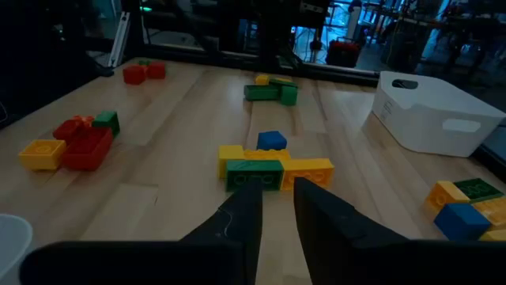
**Question:** If the blue block at [462, 224] were pushed to the right in the image, would it end up nearer the photo's centre?
**Answer:** no

**Question:** After rotating the image 360 degrees, is the yellow block at [315, 169] on the left or right of the blue block at [462, 224]?
**Answer:** left

**Question:** Which side of the gripper, from the camera's view, would an incorrect description put the yellow block at [315, 169] on, left or right?
**Answer:** left

